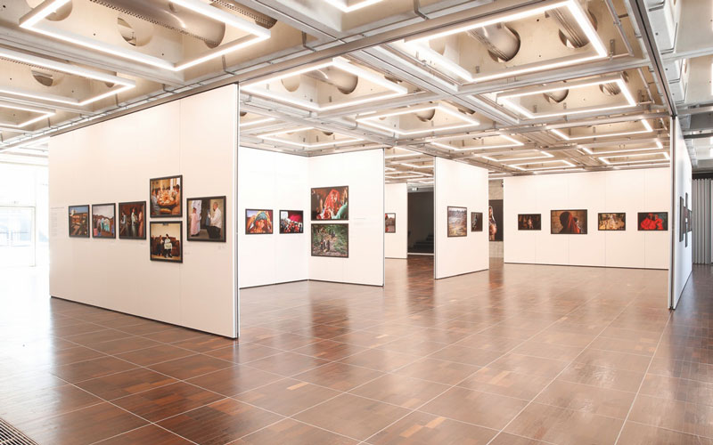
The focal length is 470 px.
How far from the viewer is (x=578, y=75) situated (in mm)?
9031

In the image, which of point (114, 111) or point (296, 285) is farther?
point (296, 285)

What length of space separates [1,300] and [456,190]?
17142mm

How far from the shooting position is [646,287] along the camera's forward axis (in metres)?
16.9

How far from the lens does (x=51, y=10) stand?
6496 millimetres

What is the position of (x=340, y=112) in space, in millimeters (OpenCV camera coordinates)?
(-396, -2797, 11945)

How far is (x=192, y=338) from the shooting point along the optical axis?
9336mm

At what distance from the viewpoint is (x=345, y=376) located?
6.88 metres

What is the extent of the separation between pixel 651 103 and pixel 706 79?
1154mm

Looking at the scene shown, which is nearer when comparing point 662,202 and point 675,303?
point 675,303

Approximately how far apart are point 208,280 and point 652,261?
2260 cm

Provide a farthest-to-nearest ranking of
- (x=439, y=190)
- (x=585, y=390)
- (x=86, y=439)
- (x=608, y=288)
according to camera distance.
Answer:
(x=439, y=190) → (x=608, y=288) → (x=585, y=390) → (x=86, y=439)

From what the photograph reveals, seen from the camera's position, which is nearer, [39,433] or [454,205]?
[39,433]

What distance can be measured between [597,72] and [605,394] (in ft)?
19.4

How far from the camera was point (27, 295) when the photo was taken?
15.0 m

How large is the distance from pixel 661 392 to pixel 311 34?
707 cm

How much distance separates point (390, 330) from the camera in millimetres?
9922

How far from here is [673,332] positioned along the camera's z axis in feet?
32.1

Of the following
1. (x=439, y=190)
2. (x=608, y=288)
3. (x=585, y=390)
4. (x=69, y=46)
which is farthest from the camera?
(x=439, y=190)

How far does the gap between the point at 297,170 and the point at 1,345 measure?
11477 mm

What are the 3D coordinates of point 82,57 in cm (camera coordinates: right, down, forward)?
(-485, -293, 833)

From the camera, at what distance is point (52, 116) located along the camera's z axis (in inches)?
545

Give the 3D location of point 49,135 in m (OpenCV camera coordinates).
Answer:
(-9.67, -2.74, 14.81)
